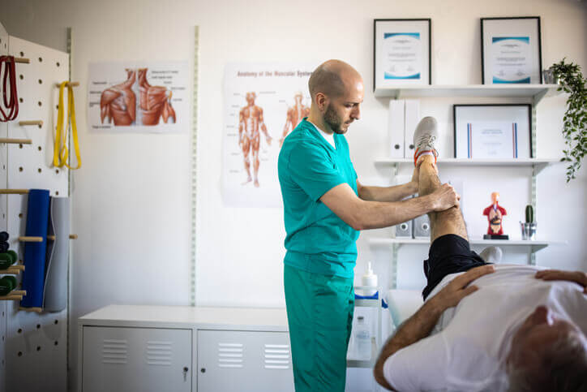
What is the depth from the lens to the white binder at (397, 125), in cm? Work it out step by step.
Opposite edges: (397, 99), (396, 158)
Real size across the line of sight ≈ 30.5 cm
Apparent size = sqrt((397 - 396)^2 + (158 - 99)^2) = 59 px
Focal length ≈ 420 px
Distance = focal length * real size / apparent size = 420 * 30.5 / 59 = 217.1 cm
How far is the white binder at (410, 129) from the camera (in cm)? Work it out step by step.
Opposite edges: (413, 99), (411, 158)
Real size across the line of sight ≈ 30.5 cm
Apparent size = sqrt((413 - 411)^2 + (158 - 99)^2) = 59 px
Distance = focal length * real size / apparent size = 420 * 30.5 / 59 = 217.1 cm
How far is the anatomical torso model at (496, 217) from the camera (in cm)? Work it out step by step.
Opposite edges: (494, 192), (494, 236)
Real size across the line of sight ≈ 23.2 cm
Apparent size = 236 - 192 = 44 px
Distance = focal length * real size / apparent size = 420 * 23.2 / 44 = 221.5 cm
